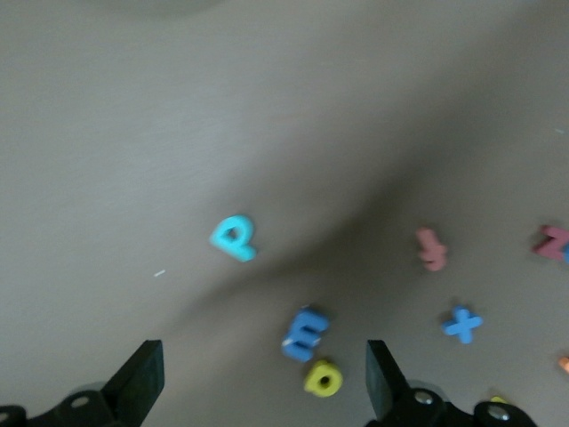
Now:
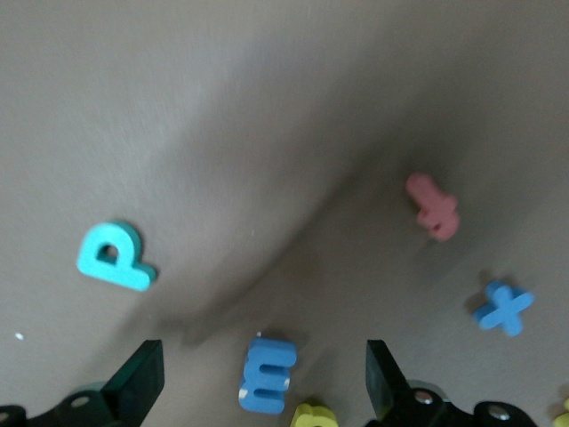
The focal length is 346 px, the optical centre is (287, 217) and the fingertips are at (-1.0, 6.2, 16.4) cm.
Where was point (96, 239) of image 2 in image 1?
[226, 224]
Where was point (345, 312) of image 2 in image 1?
[363, 304]
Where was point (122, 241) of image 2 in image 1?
[242, 228]
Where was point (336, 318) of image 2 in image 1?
[357, 306]
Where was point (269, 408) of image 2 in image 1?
[301, 356]
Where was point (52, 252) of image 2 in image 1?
[195, 226]
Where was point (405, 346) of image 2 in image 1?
[395, 337]
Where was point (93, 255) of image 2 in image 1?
[221, 234]
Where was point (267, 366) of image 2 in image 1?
[306, 328]
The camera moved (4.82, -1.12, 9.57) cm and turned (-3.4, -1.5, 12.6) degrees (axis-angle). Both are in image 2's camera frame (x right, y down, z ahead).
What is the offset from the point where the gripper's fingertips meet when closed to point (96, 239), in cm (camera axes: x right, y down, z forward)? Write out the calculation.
In image 1: (226, 224)
Lens distortion: small
Corrected for the turn = (226, 224) rotated by (3.4, 1.5, -12.6) degrees = (236, 216)
Shift in x = 236 - 96 = 140 px
Pixels from centre = 236 - 287 = -51 px
Depth = (focal length · move right - pixels from centre · move ahead) / shift = (346 · 4.82 - (-51) · 9.57) / 140 = (1667.72 - (-488.07)) / 140 = 2155.79 / 140 = 15.4 cm
Right of the camera = (x - centre x) · depth / focal length = (96 - 287) · 15.4 / 346 = -8.5 cm
Down from the camera = (y - centre y) · depth / focal length = (239 - 217) · 15.4 / 346 = 1.0 cm
From the fingertips = (right, down, depth) - fingertips = (-8.5, 1.0, 15.4) - (-1.0, 6.2, 16.4) = (-7.5, -5.2, -1.0) cm
Between the fingers? no
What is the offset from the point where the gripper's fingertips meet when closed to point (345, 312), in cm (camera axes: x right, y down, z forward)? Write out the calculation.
In image 1: (363, 304)
Lens distortion: small
Corrected for the turn = (363, 304) rotated by (3.4, 1.5, -12.6) degrees = (386, 264)
Shift in y = 264 - 312 = -48 px
Pixels from centre = 264 - 217 = 47 px
Depth = (focal length · move down - pixels from centre · move ahead) / shift = (346 · (-1.12) - 47 · 9.57) / (-48) = (-387.52 - 449.79) / (-48) = -837.31 / (-48) = 17.4 cm
Right of the camera = (x - centre x) · depth / focal length = (345 - 287) · 17.4 / 346 = 2.9 cm
Down from the camera = (y - centre y) · depth / focal length = (312 - 217) · 17.4 / 346 = 4.8 cm
From the fingertips = (right, down, depth) - fingertips = (2.9, 4.8, 17.4) - (-1.0, 6.2, 16.4) = (3.9, -1.4, 1.0) cm
Between the fingers? maybe
